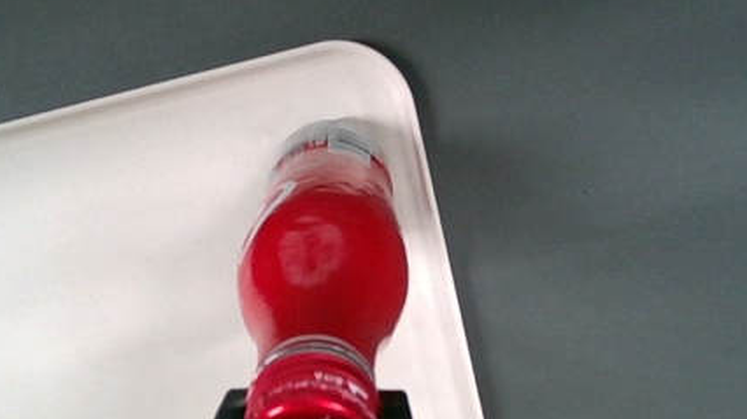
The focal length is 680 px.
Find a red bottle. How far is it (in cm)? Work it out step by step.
Location: (325, 265)
Opposite edges: (242, 312), (398, 312)
Span in pixels = 398 − 242 = 156 px
Physical span ≈ 4.2 cm
Distance = focal length × physical span ÷ span in pixels = 680 × 4.2 ÷ 156 = 18.3 cm
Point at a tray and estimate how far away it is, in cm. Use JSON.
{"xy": [9, 297], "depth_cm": 33.3}
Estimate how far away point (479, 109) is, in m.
0.296
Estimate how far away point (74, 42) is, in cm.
30.4
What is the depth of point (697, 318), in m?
0.306
